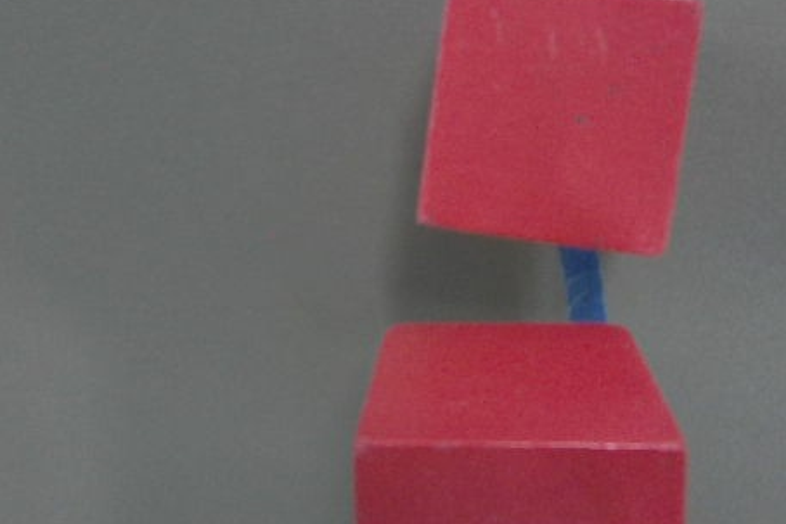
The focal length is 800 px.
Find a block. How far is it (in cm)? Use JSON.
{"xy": [563, 83], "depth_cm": 15.5}
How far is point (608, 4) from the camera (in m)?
0.153
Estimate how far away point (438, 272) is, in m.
0.212
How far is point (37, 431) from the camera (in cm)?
22.4
